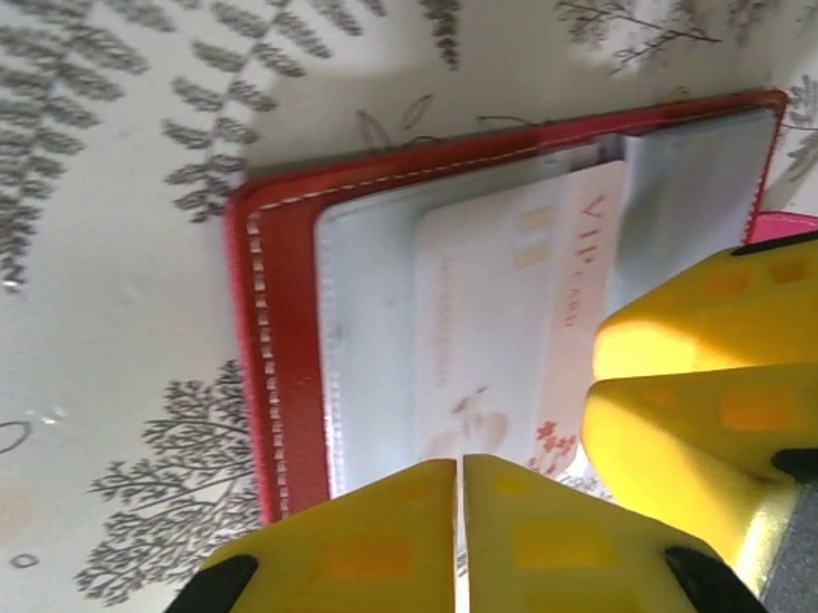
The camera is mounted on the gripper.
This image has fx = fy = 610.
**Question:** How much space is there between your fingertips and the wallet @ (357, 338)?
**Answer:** I estimate 2.9 cm.

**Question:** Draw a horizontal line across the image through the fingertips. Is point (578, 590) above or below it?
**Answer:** In the image, point (578, 590) is below the fingertips.

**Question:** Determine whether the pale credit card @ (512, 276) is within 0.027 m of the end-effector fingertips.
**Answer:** No

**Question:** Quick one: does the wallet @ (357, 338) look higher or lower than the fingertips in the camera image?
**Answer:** The wallet @ (357, 338) is higher in the camera image.

